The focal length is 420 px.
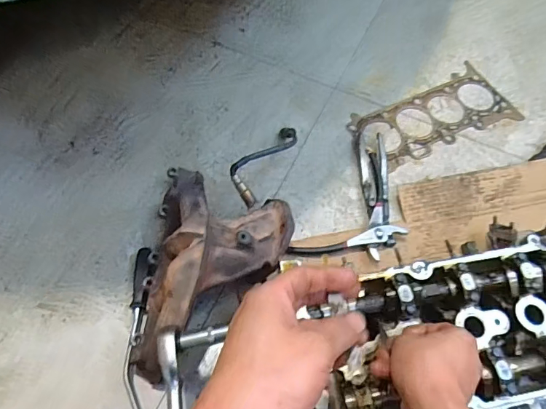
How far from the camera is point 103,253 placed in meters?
0.640

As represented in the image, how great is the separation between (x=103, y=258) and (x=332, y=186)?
0.383m

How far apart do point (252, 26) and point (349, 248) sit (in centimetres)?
55.3

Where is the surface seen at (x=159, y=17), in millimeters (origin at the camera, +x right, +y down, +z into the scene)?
(-253, -417, 938)

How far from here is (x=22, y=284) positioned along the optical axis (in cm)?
61.2

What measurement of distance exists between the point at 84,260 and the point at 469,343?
1.731ft

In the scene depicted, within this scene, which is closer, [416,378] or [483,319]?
[416,378]

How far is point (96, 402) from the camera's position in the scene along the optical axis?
531 mm

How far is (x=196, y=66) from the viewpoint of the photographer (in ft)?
2.793

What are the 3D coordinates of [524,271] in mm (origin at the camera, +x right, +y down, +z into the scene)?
(292, 78, 490)

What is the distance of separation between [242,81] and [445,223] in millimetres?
460

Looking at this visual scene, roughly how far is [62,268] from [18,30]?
1.690 ft

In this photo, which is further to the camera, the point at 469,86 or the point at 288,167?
the point at 469,86

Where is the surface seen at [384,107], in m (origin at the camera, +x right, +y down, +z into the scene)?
(0.214, -0.187, 0.813)

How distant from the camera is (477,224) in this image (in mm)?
687

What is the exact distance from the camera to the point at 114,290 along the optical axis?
61.4 centimetres

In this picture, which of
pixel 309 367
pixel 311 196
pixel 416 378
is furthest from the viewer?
pixel 311 196

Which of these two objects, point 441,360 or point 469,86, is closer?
point 441,360

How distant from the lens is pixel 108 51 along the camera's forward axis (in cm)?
85.7

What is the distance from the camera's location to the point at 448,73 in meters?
0.869

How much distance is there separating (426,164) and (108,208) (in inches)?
21.58

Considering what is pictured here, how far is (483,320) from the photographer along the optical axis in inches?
19.03

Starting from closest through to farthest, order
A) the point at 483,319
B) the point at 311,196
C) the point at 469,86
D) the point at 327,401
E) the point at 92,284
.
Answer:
the point at 327,401 → the point at 483,319 → the point at 92,284 → the point at 311,196 → the point at 469,86
